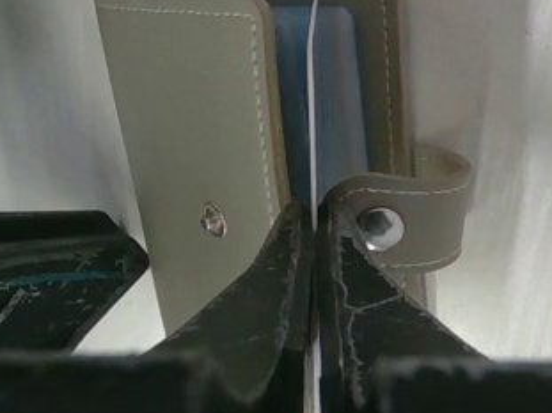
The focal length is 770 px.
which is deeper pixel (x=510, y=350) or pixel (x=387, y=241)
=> Pixel (x=510, y=350).
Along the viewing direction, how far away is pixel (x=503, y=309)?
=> 185 mm.
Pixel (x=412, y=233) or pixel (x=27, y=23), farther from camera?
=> Pixel (x=27, y=23).
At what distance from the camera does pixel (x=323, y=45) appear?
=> 160 mm.
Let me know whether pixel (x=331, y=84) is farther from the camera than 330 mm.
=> No.
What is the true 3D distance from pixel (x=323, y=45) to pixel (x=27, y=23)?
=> 114 mm.
